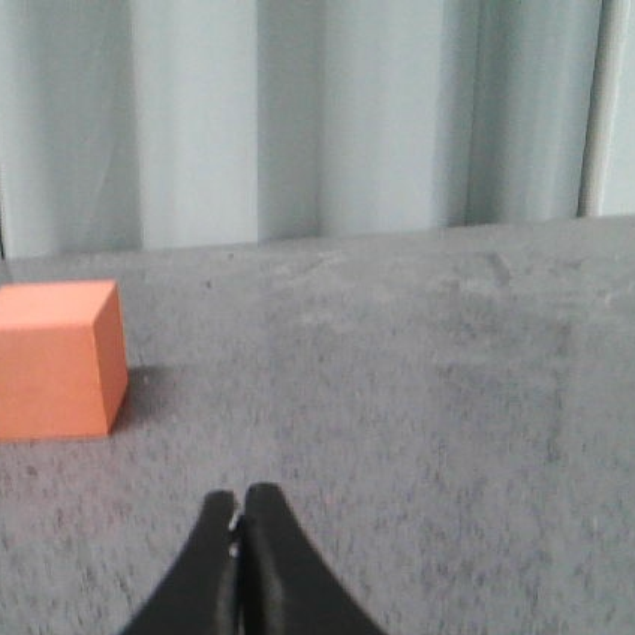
Determine the left-right offset of the orange cube from the fingertips. Measure in metres.
0.096m to the left
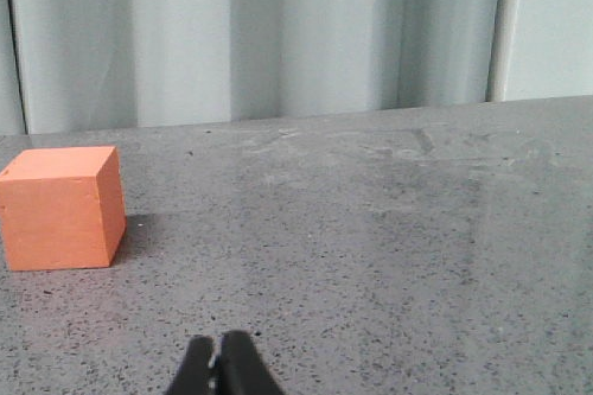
Determine the left-right offset of the orange cube from the fingertips. Measure in metres.
0.096m to the left
